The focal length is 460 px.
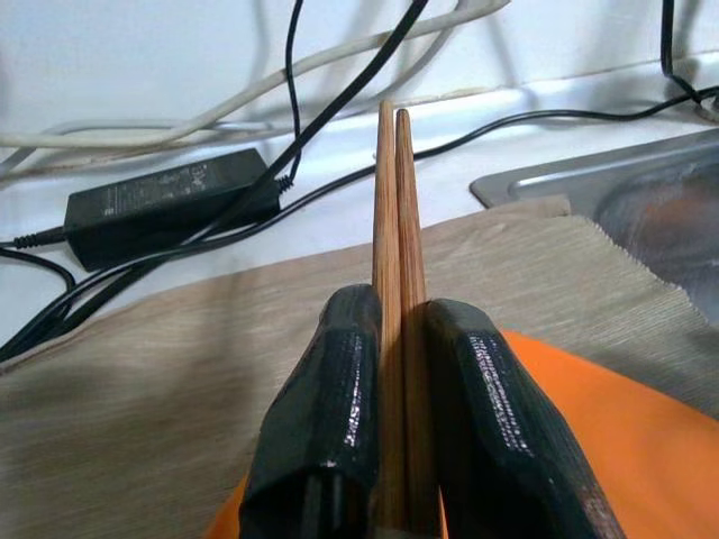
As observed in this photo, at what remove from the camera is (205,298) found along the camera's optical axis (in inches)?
9.75

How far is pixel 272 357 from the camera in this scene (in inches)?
8.35

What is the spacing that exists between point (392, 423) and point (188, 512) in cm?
11.9

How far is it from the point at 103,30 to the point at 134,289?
160 mm

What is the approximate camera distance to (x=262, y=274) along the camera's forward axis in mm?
260

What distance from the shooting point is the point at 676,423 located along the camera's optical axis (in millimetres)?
169

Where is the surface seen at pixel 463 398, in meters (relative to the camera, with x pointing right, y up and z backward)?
(0.014, -0.018, -0.067)

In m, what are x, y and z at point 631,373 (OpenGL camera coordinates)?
(0.112, -0.042, -0.191)

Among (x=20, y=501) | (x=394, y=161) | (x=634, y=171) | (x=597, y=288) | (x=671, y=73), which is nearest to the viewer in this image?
(x=394, y=161)

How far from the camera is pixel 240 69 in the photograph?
0.308 m

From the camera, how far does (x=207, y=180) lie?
0.302 meters

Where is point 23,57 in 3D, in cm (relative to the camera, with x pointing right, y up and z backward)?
(-20.7, 13.0, -27.2)

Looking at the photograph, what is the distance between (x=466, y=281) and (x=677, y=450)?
0.116 meters

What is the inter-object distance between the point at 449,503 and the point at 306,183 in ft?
0.958

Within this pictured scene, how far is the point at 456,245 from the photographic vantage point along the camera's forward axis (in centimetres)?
26.8

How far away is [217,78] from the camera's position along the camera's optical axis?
1.008ft

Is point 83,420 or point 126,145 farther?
point 126,145

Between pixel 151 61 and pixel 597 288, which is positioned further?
pixel 151 61

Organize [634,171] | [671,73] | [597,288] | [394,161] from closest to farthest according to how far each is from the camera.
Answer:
[394,161] < [597,288] < [634,171] < [671,73]

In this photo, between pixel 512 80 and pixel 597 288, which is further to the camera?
pixel 512 80

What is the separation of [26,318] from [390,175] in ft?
0.768

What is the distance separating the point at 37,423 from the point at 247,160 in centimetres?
20.0

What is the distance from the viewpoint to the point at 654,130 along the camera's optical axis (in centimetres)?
38.7
